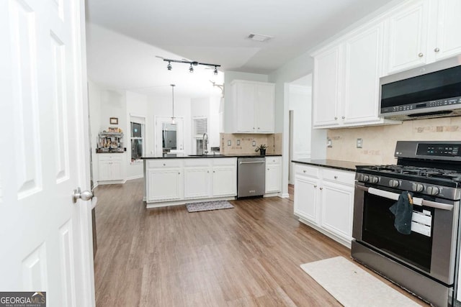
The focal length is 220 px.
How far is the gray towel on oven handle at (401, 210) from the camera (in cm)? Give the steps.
Endpoints: (404, 191), (400, 233)
Actual size ≈ 33.7 cm
Apparent size = √((404 − 400)² + (233 − 191)²) = 42 px
Depth = focal length × actual size ÷ apparent size = 220 × 33.7 ÷ 42 = 176.5 cm
